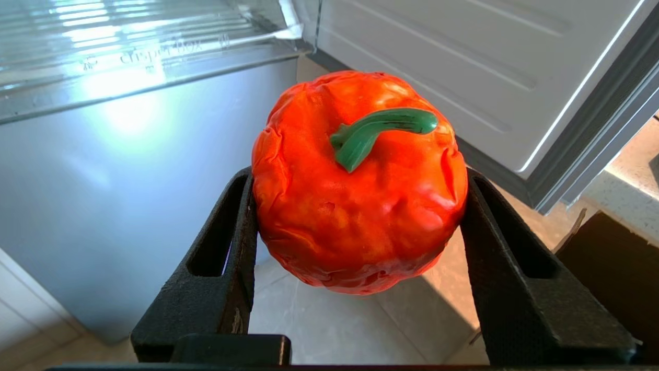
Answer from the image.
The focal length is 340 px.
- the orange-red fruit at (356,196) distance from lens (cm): 9
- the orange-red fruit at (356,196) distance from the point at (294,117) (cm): 3
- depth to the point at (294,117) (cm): 10
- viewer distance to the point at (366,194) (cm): 9
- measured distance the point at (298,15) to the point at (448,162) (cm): 51
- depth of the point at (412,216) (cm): 9
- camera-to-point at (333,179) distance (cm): 9
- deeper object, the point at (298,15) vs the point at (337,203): point at (298,15)
